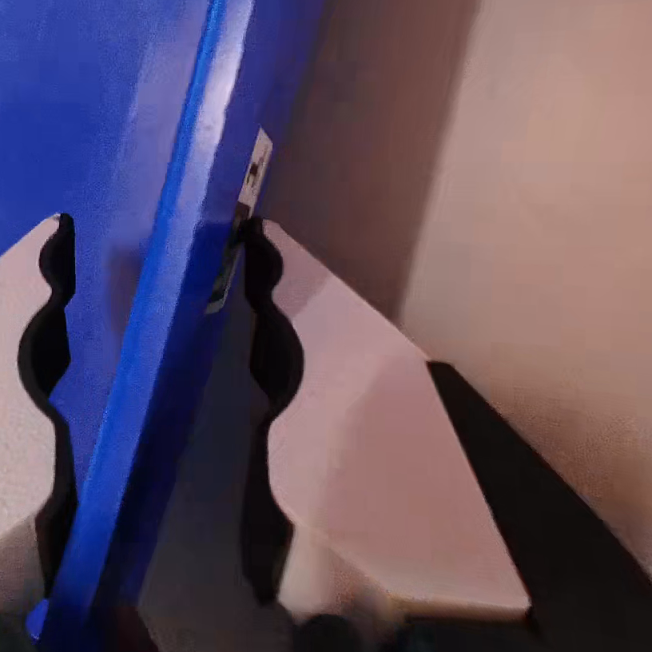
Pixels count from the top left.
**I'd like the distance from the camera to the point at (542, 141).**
0.185 metres

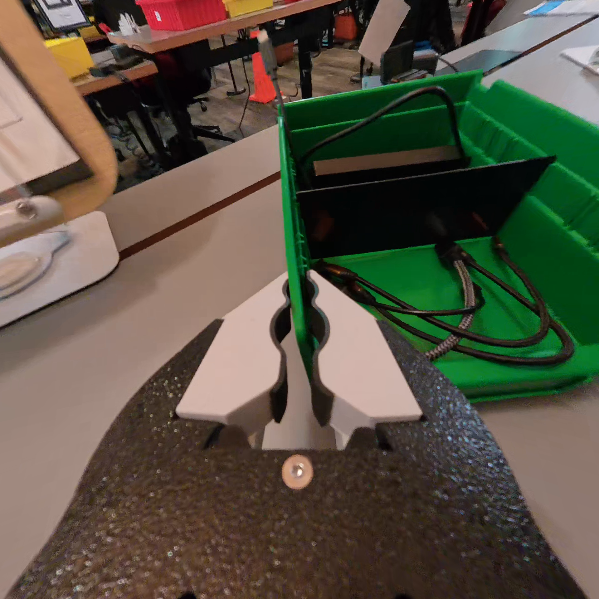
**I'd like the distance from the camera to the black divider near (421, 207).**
0.213 metres

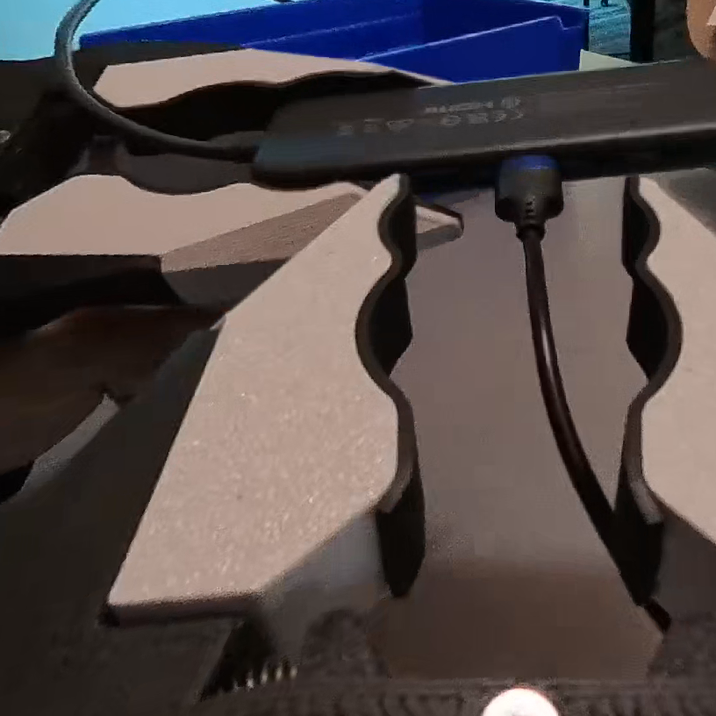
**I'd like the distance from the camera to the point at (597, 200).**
0.425 metres

